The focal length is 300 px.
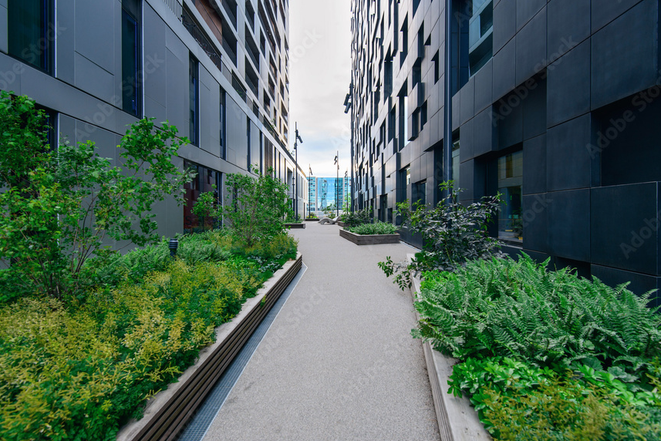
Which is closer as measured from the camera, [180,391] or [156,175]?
[180,391]

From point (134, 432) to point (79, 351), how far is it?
955mm

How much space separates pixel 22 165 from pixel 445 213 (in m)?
7.10

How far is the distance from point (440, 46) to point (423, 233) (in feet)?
30.8

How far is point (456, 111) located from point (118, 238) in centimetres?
1143

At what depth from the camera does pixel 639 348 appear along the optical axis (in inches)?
105

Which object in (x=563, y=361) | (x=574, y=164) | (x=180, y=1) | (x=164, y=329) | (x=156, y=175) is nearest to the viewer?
(x=563, y=361)

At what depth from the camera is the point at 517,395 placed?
2341 millimetres

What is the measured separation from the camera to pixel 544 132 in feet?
23.2

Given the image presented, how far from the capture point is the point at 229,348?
4.12 metres

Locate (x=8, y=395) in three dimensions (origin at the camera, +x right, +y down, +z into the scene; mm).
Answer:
(-2357, 1284, 2105)

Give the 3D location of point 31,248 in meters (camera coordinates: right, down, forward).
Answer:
(-3.52, 0.34, 3.44)

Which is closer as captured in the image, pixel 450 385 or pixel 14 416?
pixel 14 416

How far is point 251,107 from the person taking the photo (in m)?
25.9

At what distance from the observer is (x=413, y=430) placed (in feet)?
9.66

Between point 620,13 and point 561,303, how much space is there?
5.05 metres

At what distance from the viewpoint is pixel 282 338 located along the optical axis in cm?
507

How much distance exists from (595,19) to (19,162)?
9.14 metres

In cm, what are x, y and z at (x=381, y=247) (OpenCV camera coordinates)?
(281, 157, 1709)

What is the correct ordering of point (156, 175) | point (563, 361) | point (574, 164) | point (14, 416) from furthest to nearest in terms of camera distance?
point (574, 164) > point (156, 175) > point (563, 361) > point (14, 416)

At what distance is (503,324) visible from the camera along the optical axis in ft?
10.3

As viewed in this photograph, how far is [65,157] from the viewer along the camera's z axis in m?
4.10

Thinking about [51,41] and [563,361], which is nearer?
[563,361]
